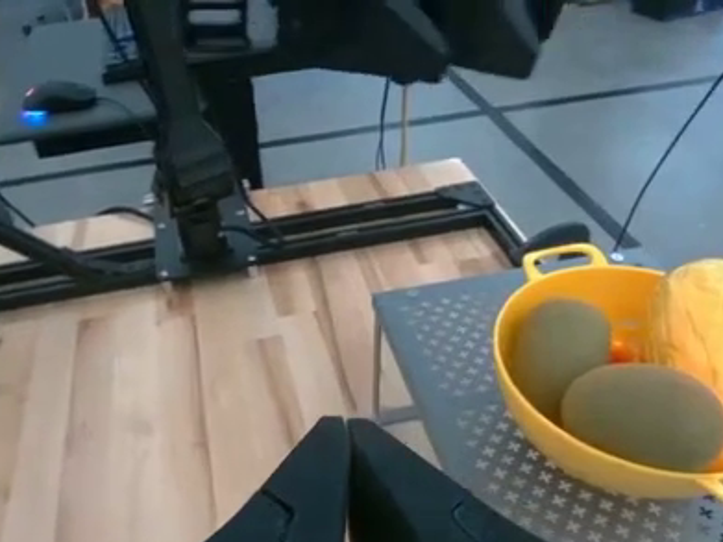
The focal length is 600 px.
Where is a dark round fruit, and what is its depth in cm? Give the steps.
Pixel: (640, 409)
Edges: (634, 462), (658, 367)
Size in the image = √((658 - 634)² + (462 - 367)²) = 98 px
Real size ≈ 4.5 cm
Depth = focal length · real size / size in the image = 600 · 4.5 / 98 = 27.6 cm
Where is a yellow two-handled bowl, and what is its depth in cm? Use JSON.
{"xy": [616, 287], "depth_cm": 36.6}
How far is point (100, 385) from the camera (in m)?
0.636
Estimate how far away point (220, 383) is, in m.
0.626
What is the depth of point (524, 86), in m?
3.200
